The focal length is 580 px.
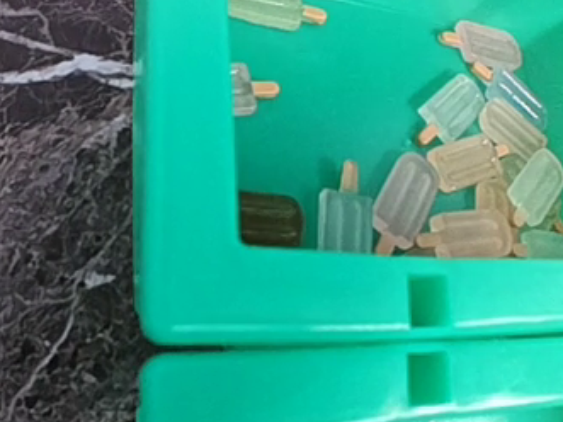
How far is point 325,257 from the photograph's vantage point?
6.8 cm

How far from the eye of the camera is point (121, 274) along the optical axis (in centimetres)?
16.6

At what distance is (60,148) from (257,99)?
6.2 centimetres

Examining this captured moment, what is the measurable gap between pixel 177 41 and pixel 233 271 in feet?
0.096

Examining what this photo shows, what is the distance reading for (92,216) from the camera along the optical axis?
167 millimetres

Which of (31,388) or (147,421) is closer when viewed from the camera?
(147,421)

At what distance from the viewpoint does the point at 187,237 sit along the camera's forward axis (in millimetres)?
62

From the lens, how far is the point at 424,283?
2.88 inches

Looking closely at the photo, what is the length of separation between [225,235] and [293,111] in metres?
0.105

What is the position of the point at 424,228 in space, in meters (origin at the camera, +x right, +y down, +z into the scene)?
(0.041, 0.005, 0.166)

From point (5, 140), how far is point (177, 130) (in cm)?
12.3

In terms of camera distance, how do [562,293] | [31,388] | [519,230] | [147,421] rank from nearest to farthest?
1. [147,421]
2. [562,293]
3. [31,388]
4. [519,230]

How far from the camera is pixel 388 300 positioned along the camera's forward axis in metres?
0.069

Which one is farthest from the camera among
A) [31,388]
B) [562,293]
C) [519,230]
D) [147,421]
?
[519,230]

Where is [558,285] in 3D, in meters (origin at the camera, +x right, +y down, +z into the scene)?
(0.042, 0.010, 0.082)

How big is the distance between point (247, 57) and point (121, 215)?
6.0cm

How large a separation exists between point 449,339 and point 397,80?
0.122 metres

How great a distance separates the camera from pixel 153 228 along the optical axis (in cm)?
6.1

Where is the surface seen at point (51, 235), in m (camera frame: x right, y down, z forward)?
(-0.067, 0.006, 0.162)

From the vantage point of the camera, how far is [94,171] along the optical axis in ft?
0.563

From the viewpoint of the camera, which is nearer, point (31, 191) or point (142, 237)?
point (142, 237)

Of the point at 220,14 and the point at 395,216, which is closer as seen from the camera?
the point at 220,14

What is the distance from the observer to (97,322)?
0.160 metres
